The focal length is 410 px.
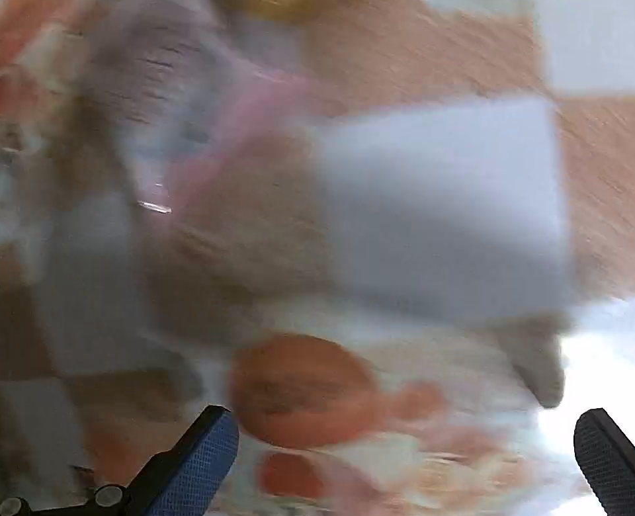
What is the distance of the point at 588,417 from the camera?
83mm

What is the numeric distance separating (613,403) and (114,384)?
164 mm

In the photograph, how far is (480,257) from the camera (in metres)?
0.095

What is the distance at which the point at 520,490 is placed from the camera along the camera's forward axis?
0.348ft

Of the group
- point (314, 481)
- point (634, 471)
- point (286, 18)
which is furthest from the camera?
point (314, 481)

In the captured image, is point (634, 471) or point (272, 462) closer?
point (634, 471)

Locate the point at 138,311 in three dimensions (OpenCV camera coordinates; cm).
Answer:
(-5.6, 1.5, 11.8)

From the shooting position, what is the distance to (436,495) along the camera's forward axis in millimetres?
112

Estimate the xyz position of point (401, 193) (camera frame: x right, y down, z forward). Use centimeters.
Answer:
(2.0, -1.6, 9.6)

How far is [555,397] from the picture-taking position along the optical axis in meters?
0.097

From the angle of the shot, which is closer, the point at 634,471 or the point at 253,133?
the point at 634,471

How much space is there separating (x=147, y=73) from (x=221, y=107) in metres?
0.027

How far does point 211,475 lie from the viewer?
9.3 centimetres

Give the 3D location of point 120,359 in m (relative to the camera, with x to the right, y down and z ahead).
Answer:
(-0.068, 0.031, 0.123)

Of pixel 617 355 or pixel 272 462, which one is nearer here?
pixel 617 355

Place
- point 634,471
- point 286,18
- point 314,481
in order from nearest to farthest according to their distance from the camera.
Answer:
point 634,471, point 286,18, point 314,481

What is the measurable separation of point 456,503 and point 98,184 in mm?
151

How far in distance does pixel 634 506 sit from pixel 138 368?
14.1 cm

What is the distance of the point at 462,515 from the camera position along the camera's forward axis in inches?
4.41

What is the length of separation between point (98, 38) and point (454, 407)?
0.153 m

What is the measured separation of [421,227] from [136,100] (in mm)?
87

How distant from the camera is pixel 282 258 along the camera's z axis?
0.105 metres

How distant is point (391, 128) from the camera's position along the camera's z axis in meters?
0.093
